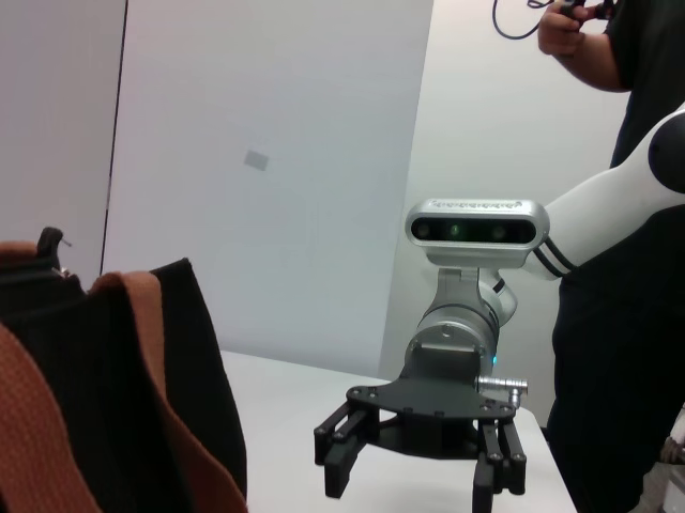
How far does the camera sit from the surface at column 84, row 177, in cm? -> 87.4 cm.
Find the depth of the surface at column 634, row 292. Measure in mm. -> 864 mm.
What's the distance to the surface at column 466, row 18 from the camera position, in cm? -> 170.8 cm.
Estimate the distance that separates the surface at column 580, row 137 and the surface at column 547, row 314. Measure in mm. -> 488 mm.
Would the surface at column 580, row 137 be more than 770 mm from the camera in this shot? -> Yes.
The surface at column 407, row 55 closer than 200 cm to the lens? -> Yes.
